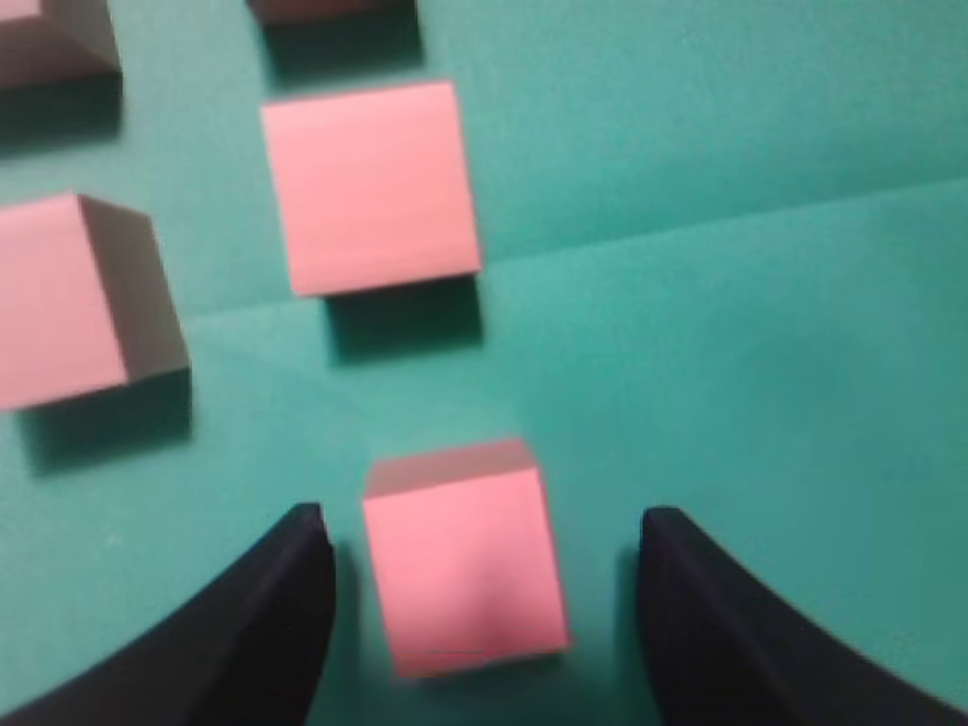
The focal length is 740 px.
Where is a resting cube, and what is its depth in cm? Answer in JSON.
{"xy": [459, 528], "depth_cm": 12.1}
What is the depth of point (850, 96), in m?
0.149
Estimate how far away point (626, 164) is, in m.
0.148
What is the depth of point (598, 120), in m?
0.147
